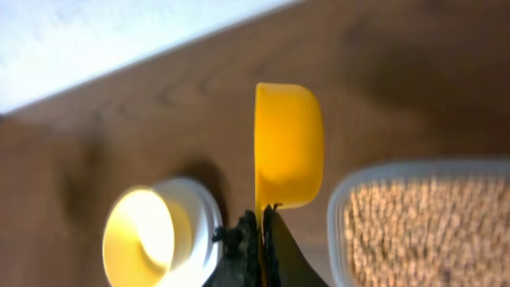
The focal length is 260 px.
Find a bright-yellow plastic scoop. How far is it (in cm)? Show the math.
Pixel: (289, 127)
Edges: (289, 84), (289, 207)
Span in the image = 207 - 84 = 123 px
True span ≈ 5.3 cm
Distance = focal length × true span / span in the image = 260 × 5.3 / 123 = 11.2 cm
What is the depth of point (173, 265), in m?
0.28
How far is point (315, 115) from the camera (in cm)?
10.8
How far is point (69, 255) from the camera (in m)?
0.48
